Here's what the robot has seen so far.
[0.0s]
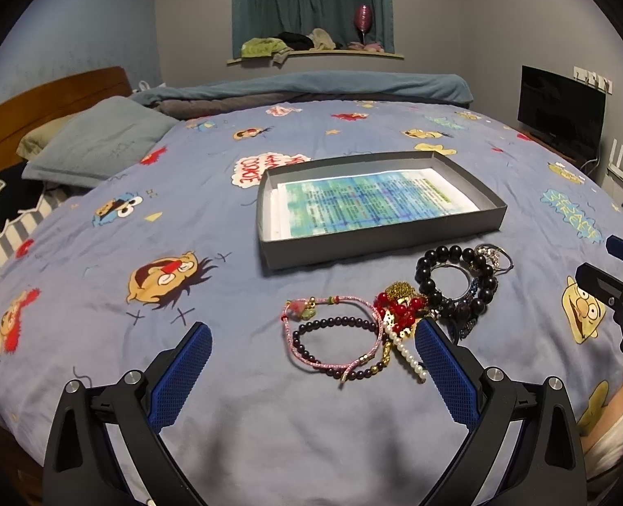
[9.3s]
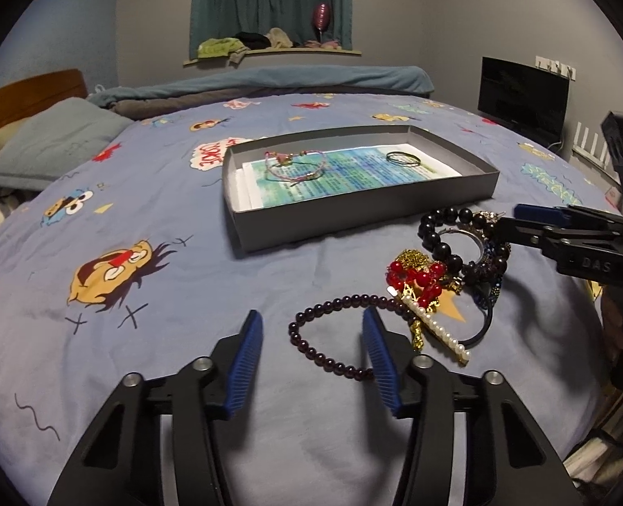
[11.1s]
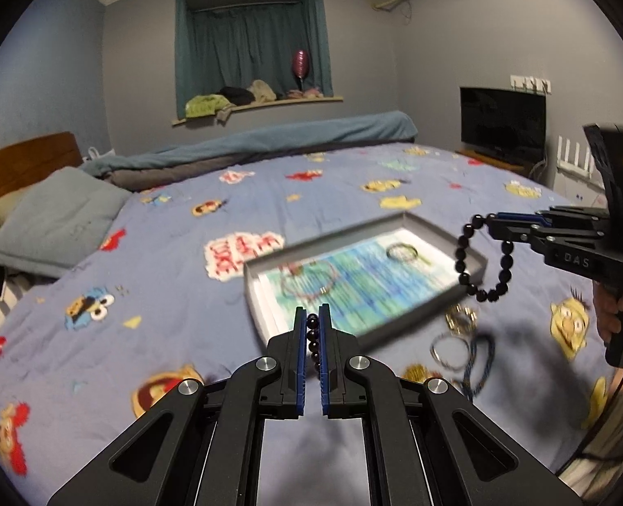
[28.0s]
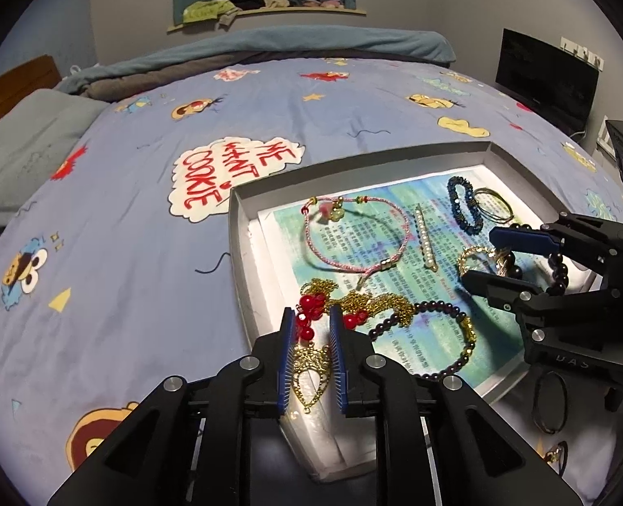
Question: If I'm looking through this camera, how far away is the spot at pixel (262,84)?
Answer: 0.493m

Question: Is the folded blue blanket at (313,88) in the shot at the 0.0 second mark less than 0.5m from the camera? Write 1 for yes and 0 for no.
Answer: 0

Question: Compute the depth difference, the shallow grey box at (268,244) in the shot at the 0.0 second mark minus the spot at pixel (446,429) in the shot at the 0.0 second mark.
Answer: 0.104m

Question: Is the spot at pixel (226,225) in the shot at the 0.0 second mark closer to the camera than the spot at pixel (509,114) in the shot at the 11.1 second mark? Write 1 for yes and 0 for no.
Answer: 1

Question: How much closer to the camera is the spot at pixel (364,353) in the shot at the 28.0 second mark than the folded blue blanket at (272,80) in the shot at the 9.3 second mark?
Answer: 0.875m

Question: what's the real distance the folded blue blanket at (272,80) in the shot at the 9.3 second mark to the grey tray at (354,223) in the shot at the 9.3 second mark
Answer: 1.110m

